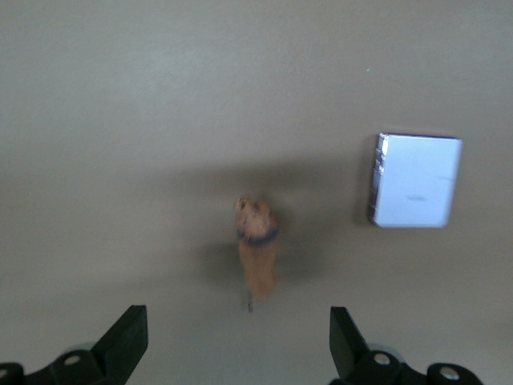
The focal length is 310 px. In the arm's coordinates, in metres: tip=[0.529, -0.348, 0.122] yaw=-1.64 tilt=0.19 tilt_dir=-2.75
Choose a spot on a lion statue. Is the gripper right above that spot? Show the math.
Lion statue: pixel (258, 253)
Spot straight below the gripper: (235, 229)
Error right in the image ≈ 0.017 m
Error up in the image ≈ -0.002 m
Image right, in the arm's axes = (cos(yaw), sin(yaw)) = (cos(-1.64), sin(-1.64)) = (-0.069, -0.998)
Image up, in the arm's axes = (-sin(yaw), cos(yaw)) = (0.998, -0.069)
Move = error right × image right + error up × image up = 0.017 × (-0.069, -0.998) + (-0.002) × (0.998, -0.069) = (-0.003, -0.017) m
Target = tip + move = (0.529, -0.348) + (-0.003, -0.017) = (0.526, -0.365) m
Length of the move = √((-0.003)² + (-0.017)²) = 0.017 m
Lined up (within 0.02 m)? 0.017 < 0.02, so yes
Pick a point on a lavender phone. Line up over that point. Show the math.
Lavender phone: pixel (415, 181)
Spot straight below the gripper: (235, 229)
Error right in the image ≈ 0.160 m
Error up in the image ≈ 0.041 m
Image right, in the arm's axes = (cos(yaw), sin(yaw)) = (cos(-1.64), sin(-1.64)) = (-0.069, -0.998)
Image up, in the arm's axes = (-sin(yaw), cos(yaw)) = (0.998, -0.069)
Move = error right × image right + error up × image up = 0.160 × (-0.069, -0.998) + 0.041 × (0.998, -0.069) = (0.030, -0.163) m
Target = tip + move = (0.529, -0.348) + (0.030, -0.163) = (0.559, -0.511) m
Length of the move = √(0.030² + (-0.163)²) = 0.166 m
Already lined up (within 0.02 m)? 0.166 ≥ 0.02, so no
